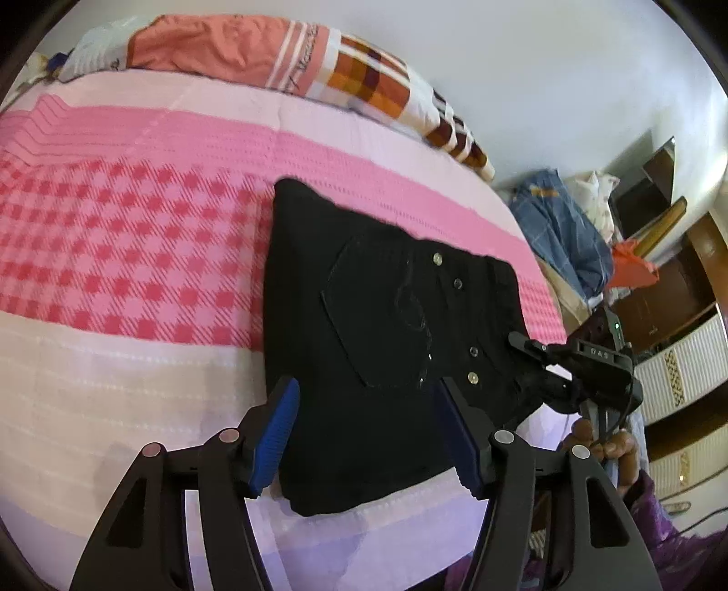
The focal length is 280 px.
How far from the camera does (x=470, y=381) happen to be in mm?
239

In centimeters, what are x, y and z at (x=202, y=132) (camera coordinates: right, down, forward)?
(-18.2, -19.6, 22.9)

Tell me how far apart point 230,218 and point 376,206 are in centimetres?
17.6

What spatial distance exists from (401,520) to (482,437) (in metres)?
0.141

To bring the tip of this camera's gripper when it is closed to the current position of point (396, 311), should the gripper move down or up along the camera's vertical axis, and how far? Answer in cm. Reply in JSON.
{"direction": "up", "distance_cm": 3.1}

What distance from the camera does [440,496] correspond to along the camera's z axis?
0.182m

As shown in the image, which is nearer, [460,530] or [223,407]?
[223,407]

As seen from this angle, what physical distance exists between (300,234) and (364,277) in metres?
0.059

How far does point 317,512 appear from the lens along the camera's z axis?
13.1cm

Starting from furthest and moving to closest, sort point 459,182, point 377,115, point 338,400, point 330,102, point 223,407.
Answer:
point 459,182, point 377,115, point 330,102, point 338,400, point 223,407

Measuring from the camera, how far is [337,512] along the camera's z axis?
138 millimetres

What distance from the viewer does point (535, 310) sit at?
460 millimetres

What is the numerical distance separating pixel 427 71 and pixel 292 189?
579mm

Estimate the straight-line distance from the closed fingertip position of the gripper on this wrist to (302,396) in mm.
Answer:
49

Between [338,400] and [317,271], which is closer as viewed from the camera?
[338,400]

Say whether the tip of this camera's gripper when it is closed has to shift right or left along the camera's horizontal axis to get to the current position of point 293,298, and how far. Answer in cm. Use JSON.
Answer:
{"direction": "left", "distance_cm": 4.6}

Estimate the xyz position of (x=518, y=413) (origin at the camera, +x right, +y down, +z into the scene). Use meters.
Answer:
(0.165, 0.114, 0.253)

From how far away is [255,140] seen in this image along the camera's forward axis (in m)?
0.265

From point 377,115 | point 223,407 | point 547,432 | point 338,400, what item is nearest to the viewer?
point 223,407

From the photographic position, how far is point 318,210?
21.7cm

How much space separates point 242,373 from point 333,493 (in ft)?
0.302

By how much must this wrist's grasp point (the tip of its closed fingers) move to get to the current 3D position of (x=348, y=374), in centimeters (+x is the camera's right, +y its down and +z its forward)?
(-1.0, 1.0, 4.9)

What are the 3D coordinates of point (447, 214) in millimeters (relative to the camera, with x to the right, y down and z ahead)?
(134, -147, 417)

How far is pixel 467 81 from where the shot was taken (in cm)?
50.9

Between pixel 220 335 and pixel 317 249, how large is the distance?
9.3 centimetres

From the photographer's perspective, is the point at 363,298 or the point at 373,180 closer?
the point at 363,298

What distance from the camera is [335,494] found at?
14.0cm
